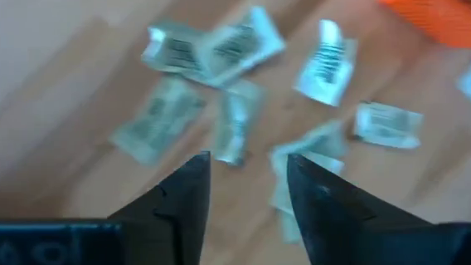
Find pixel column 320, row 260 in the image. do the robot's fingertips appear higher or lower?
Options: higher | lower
higher
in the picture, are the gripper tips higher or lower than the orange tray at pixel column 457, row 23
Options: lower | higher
lower
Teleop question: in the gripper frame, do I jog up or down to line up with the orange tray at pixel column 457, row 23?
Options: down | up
up
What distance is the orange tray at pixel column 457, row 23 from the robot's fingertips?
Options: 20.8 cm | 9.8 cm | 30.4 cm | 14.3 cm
20.8 cm
